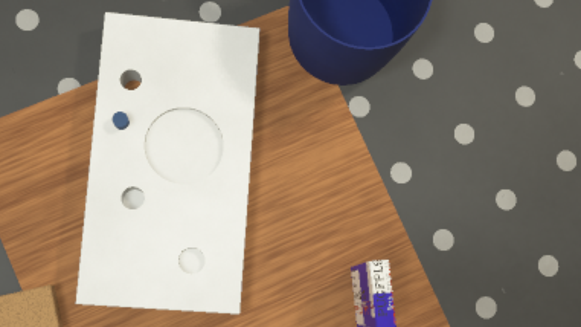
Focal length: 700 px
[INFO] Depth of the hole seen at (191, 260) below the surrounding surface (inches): 0.2 inches
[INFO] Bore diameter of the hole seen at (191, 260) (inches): 0.7 inches
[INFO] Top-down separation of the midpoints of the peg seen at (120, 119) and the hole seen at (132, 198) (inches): 2.0 inches
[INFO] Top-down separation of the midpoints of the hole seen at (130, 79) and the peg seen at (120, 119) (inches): 1.2 inches
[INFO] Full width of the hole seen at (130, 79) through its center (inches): 0.6 inches
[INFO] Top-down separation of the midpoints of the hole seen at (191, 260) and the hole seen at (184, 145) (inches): 3.0 inches
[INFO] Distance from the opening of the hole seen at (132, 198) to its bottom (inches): 0.5 inches
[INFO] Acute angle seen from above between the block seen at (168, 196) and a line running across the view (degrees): 86 deg
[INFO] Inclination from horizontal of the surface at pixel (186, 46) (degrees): 0 deg
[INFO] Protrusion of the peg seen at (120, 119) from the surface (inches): 0.3 inches
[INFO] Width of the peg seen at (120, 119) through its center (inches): 0.4 inches
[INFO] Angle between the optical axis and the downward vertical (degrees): 14 deg
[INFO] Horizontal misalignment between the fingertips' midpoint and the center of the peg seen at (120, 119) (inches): 6.0 inches
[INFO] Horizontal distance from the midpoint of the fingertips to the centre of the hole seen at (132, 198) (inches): 4.1 inches
